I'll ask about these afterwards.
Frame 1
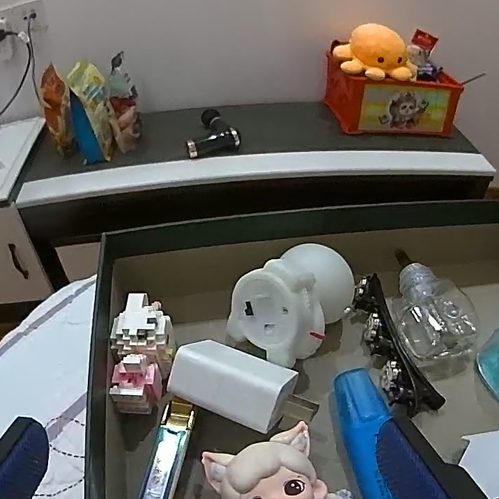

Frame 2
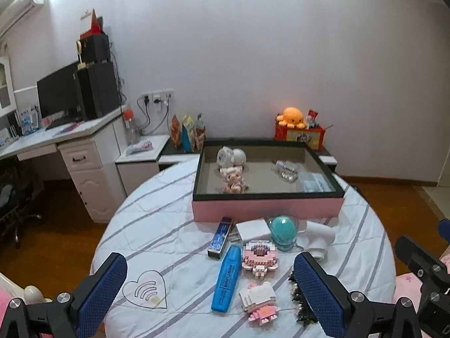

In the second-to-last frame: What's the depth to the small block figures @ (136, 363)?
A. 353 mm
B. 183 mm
B. 183 mm
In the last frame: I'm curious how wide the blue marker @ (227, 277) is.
27 mm
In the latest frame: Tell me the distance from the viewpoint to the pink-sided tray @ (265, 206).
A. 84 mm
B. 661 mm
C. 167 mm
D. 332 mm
D. 332 mm
